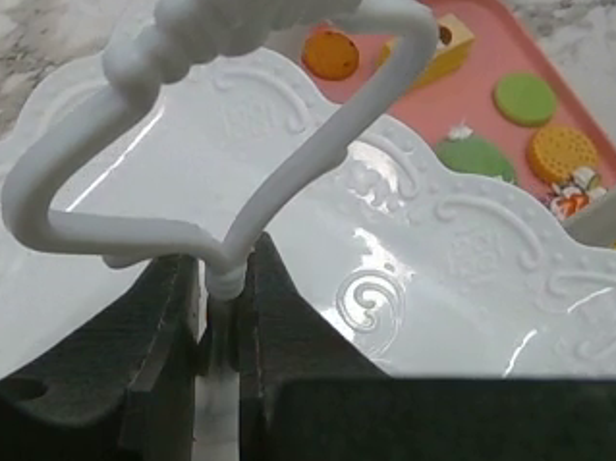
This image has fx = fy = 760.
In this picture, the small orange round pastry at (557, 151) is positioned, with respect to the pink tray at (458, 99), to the right.
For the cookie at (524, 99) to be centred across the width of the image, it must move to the left.
